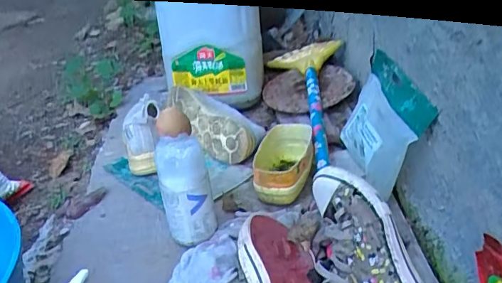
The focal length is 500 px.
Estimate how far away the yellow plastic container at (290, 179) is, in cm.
79.4
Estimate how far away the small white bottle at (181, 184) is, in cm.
65.1
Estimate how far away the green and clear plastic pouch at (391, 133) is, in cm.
76.2
